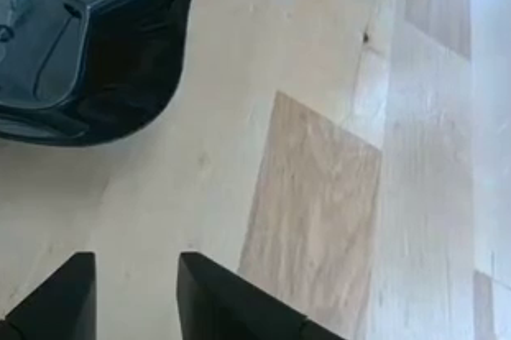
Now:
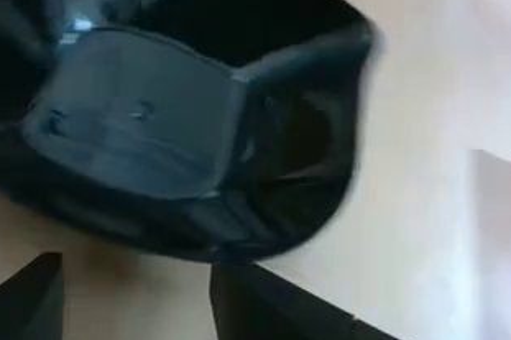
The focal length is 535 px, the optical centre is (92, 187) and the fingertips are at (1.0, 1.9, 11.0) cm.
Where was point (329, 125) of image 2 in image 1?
[159, 48]
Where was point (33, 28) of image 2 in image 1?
out of view
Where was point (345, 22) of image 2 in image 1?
out of view
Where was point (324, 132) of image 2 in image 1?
[155, 53]
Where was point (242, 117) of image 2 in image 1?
[86, 41]
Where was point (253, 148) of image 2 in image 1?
[96, 67]
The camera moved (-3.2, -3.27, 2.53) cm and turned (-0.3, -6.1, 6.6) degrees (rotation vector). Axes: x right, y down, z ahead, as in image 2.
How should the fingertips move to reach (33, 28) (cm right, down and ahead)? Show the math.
Same point in image 1: out of view, so can't triangulate
Depth by eye: about 12.4 cm
Right of the camera = (x - centre x) * depth / focal length = (33 - 92) * 12.4 / 535 = -1.4 cm
Down from the camera = (y - centre y) * depth / focal length = (28 - 187) * 12.4 / 535 = -3.7 cm
Offset = (right, down, depth) - fingertips = (-1.4, -3.7, 12.4) - (1.0, 1.9, 11.0) = (-2.4, -5.6, 1.4) cm
Between the fingers? no
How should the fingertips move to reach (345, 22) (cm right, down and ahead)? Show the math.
Same point in image 1: out of view, so can't triangulate
Depth by eye: about 13.2 cm
Right of the camera = (x - centre x) * depth / focal length = (345 - 92) * 13.2 / 535 = 6.2 cm
Down from the camera = (y - centre y) * depth / focal length = (22 - 187) * 13.2 / 535 = -4.1 cm
Offset = (right, down, depth) - fingertips = (6.2, -4.1, 13.2) - (1.0, 1.9, 11.0) = (5.2, -6.0, 2.2) cm
Between the fingers? no
